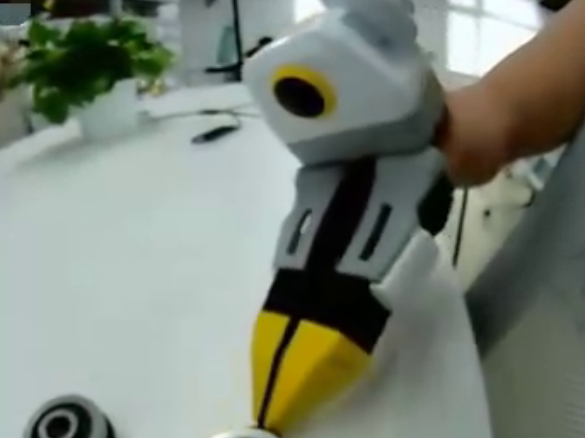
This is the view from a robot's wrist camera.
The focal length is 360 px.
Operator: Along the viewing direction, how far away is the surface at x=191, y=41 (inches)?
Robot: around 187.7 in
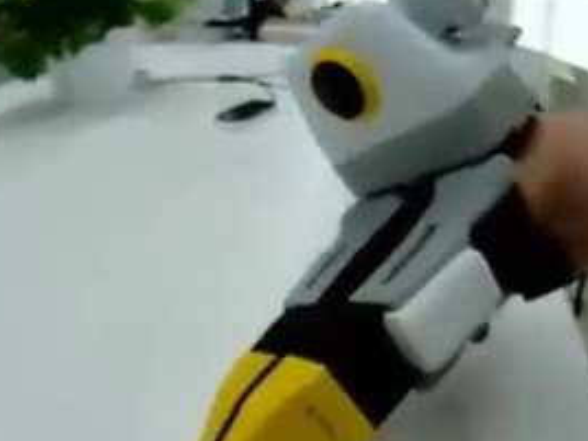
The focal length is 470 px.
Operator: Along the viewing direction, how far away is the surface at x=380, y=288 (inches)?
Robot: around 5.1 in
